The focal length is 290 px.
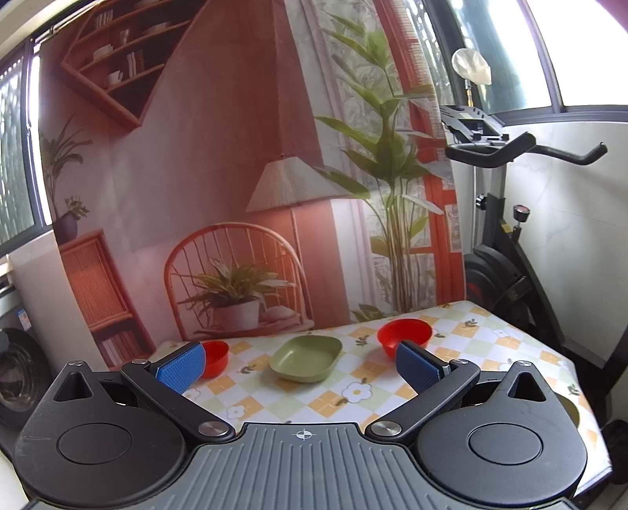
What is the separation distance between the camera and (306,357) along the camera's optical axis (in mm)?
650

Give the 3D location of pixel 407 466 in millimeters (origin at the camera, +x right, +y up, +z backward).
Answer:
(20, -37, -45)

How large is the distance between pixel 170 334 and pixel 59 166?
2.238 ft

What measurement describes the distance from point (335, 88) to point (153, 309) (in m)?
0.862

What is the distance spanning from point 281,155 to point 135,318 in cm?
69.1

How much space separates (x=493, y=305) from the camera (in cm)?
80.8

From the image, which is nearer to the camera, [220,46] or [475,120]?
[220,46]

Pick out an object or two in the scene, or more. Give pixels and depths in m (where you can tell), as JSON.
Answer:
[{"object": "green plate", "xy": [306, 357], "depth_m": 0.650}, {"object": "printed backdrop", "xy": [275, 157], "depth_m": 0.737}, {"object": "red bowl", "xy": [404, 335]}, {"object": "exercise bike", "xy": [502, 243], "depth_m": 0.765}]

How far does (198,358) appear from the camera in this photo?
4.82 inches

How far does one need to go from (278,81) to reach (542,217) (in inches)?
40.50

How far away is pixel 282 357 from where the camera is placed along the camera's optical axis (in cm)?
66.5

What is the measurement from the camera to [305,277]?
0.871m

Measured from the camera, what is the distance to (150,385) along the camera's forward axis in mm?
74

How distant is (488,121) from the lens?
2.439 ft

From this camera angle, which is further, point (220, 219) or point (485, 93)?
point (485, 93)

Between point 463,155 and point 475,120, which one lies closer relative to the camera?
point 463,155

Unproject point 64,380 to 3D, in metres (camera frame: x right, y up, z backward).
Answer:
(-0.072, -0.032, -0.063)

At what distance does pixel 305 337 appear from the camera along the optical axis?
0.702 metres
